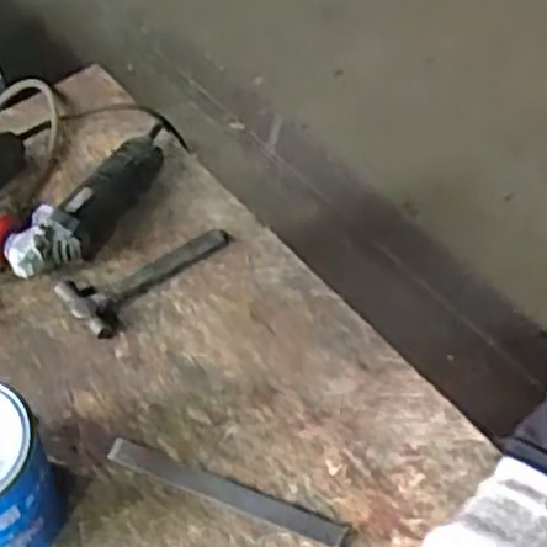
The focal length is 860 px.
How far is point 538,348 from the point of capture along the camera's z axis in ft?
5.252

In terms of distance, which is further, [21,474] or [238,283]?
[238,283]

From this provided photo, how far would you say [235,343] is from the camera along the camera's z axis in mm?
1035

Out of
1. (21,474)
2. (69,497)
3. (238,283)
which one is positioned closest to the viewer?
(21,474)

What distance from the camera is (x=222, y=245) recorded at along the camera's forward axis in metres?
1.140

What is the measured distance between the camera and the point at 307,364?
1.012 metres

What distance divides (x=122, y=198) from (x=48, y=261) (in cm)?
14.3

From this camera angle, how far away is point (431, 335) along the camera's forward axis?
61.56 inches

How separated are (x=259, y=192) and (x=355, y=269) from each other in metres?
0.413

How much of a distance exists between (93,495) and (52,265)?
1.111 feet

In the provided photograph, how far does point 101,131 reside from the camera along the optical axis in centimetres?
130.5

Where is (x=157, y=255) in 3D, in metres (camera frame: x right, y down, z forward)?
(-0.152, -0.022, 1.124)

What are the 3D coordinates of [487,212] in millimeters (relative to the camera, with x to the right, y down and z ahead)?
(438, -119, 1888)

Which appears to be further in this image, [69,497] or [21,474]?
[69,497]

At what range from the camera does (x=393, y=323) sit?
1567 millimetres

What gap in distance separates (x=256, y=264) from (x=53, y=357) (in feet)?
0.937

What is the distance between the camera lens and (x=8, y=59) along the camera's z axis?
2.602m

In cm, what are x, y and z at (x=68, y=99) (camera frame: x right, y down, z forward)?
(-31.8, -26.6, 135.5)

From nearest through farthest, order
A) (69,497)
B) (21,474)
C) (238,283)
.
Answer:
(21,474) → (69,497) → (238,283)

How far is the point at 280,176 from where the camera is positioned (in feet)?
6.481

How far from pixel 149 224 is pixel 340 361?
1.099 feet

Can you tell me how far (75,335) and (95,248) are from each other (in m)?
0.136
